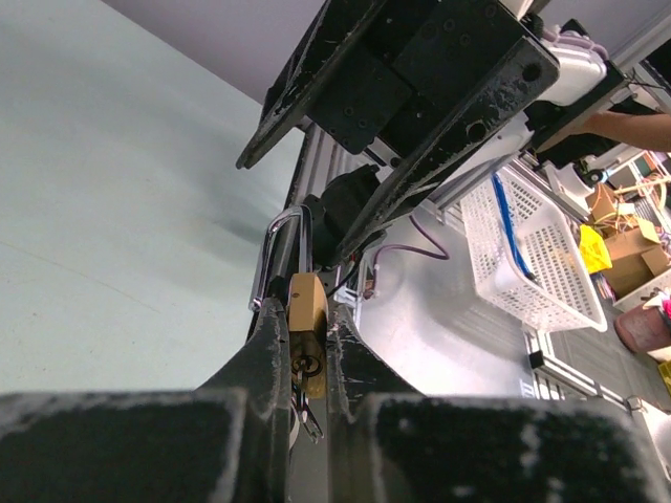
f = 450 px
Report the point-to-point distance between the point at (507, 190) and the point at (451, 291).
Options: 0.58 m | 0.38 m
0.38 m

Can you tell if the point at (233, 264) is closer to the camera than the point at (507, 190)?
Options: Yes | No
Yes

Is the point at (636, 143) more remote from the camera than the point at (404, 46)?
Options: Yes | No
Yes

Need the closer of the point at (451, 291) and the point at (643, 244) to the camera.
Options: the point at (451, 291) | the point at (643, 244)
the point at (451, 291)

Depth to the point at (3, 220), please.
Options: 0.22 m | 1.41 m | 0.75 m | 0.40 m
0.40 m

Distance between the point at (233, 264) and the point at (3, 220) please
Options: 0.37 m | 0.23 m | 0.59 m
0.23 m

